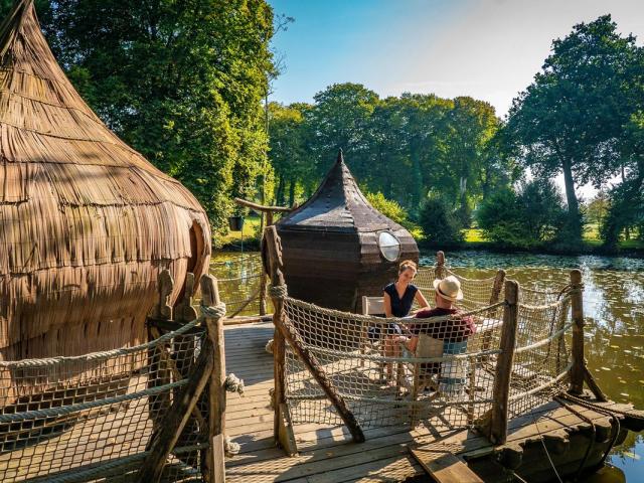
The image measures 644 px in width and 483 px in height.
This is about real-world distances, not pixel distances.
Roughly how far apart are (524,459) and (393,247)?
4.55 meters

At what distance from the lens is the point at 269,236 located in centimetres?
429

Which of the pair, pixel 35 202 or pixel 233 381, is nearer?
pixel 233 381

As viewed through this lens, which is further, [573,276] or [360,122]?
[360,122]

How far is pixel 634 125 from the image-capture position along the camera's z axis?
2628 centimetres

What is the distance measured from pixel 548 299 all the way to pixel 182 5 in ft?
54.1

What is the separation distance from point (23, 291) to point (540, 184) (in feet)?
102

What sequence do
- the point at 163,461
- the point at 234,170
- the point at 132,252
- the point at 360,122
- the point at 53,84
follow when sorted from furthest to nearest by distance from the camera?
the point at 360,122 → the point at 234,170 → the point at 53,84 → the point at 132,252 → the point at 163,461

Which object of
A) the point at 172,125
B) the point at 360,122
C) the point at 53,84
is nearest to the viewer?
the point at 53,84

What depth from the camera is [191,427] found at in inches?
134

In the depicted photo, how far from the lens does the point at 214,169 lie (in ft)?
50.6

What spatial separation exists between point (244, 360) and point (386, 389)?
247 centimetres

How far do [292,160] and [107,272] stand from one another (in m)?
33.0

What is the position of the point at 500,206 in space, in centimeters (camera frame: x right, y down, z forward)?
(1226, -238, 2822)

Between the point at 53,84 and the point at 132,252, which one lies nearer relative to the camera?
the point at 132,252

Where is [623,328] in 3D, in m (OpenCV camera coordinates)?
(8.05, 2.33, 10.98)

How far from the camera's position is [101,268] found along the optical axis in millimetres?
4238

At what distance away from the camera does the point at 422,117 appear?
40.9 m

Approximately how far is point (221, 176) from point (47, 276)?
12.1 metres

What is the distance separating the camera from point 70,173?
4375mm

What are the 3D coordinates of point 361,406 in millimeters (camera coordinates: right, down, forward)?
(462, 1913, 4781)

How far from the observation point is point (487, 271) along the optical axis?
803 inches

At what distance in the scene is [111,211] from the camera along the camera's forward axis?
14.5ft
